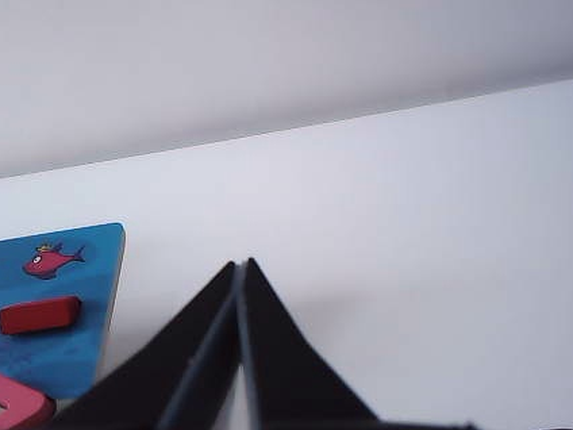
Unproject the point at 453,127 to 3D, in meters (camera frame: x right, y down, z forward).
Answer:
(0.139, -0.073, 0.512)

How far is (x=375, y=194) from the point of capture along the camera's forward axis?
43.7cm

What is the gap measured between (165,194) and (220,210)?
0.071 metres

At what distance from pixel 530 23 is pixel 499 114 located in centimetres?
10.4

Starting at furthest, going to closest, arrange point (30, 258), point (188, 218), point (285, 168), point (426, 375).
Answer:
point (285, 168) > point (188, 218) > point (30, 258) > point (426, 375)

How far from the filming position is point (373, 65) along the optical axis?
1.902 feet

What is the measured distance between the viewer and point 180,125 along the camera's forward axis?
2.027 ft

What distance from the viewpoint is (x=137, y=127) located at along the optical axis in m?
0.621

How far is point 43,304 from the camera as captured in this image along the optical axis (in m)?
0.282

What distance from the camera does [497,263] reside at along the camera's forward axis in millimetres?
344

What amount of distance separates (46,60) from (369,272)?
0.405m

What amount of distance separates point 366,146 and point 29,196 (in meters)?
0.309

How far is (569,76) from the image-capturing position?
1.904ft

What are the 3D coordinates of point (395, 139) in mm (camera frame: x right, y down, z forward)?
(91, -63, 511)

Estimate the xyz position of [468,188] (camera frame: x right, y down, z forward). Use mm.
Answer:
(123, -18, 419)

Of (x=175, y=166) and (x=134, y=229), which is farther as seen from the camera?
(x=175, y=166)

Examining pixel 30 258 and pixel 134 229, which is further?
pixel 134 229

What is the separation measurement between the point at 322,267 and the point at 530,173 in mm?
165

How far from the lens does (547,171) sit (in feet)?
1.384

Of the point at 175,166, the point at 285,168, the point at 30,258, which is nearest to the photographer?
the point at 30,258

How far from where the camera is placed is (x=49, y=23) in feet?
1.858

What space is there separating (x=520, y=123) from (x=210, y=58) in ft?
0.938

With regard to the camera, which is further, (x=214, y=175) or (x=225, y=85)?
(x=225, y=85)
